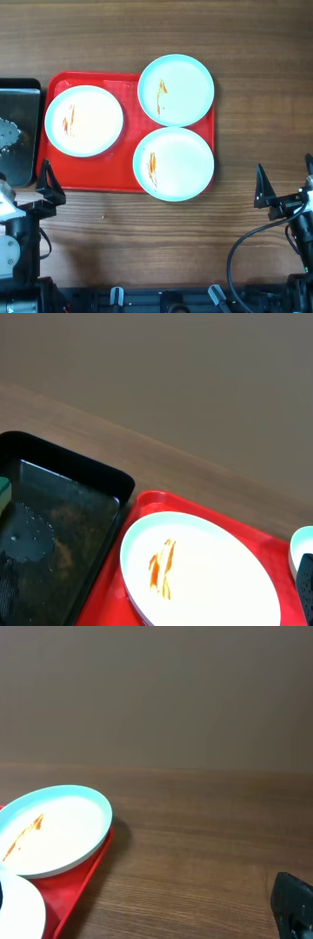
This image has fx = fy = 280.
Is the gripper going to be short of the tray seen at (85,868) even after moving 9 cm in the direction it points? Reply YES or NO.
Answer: YES.
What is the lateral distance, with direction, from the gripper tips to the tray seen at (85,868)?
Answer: My estimate is 6.5 cm to the left.
